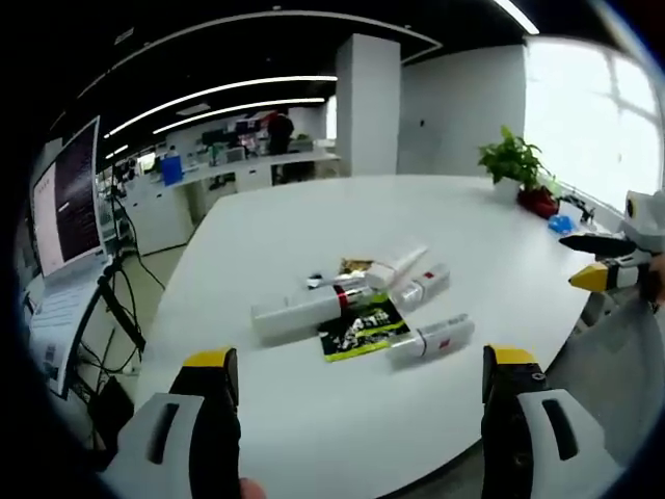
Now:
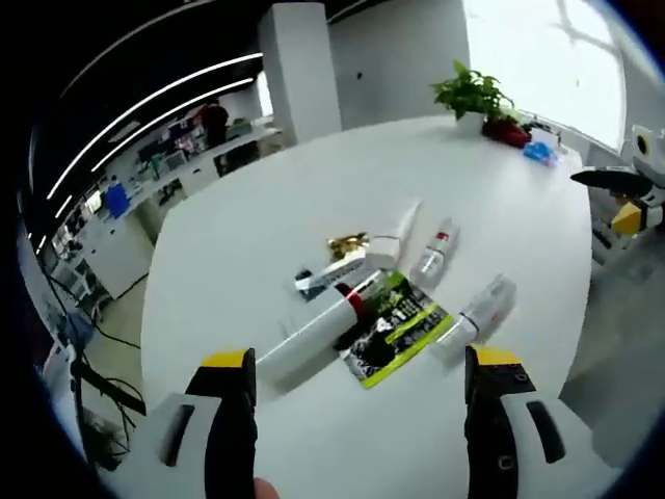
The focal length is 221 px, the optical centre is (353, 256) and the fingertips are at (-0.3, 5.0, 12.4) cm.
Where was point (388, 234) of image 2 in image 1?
[387, 264]
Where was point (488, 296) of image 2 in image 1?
[446, 326]
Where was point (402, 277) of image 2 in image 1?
[387, 297]
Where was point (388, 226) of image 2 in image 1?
[389, 257]
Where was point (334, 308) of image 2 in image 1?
[325, 300]
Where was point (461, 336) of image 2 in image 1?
[411, 347]
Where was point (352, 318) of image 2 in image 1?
[337, 312]
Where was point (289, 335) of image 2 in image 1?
[286, 307]
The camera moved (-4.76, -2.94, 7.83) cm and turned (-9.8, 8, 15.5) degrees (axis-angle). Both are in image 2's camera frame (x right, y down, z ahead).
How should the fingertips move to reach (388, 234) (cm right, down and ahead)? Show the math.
Same point in image 1: (387, 264)
Lens distortion: small
Without the rotation = (387, 264) rotated by (9.8, -8, -15.5) degrees = (352, 221)
Disparity in x = 352 - 388 = -36 px
Pixels from centre = 352 - 353 = -1 px
Depth = (focal length · move right - pixels from centre · move ahead) / disparity = (221 · (-4.76) - (-1) · 7.83) / (-36) = (-1051.96 - (-7.83)) / (-36) = -1044.13 / (-36) = 29.0 cm
Right of the camera = (x - centre x) · depth / focal length = (388 - 353) · 29.0 / 221 = 4.6 cm
Down from the camera = (y - centre y) · depth / focal length = (234 - 256) · 29.0 / 221 = -2.9 cm
From the fingertips = (right, down, depth) - fingertips = (4.6, -2.9, 29.0) - (-0.3, 5.0, 12.4) = (4.9, -7.9, 16.6) cm
Is that point where the fingertips would close? no
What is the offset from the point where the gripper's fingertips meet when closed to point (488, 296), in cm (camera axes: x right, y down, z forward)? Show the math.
Same point in image 1: (446, 326)
Lens distortion: too large to triangulate
Depth by eye ≈ 19.4 cm
Right of the camera ≈ 13.9 cm
Down from the camera ≈ 4.2 cm
From the fingertips = (right, down, depth) - fingertips = (13.9, 4.2, 19.4) - (-0.3, 5.0, 12.4) = (14.2, -0.8, 7.0) cm
Is that point where the fingertips would close? no
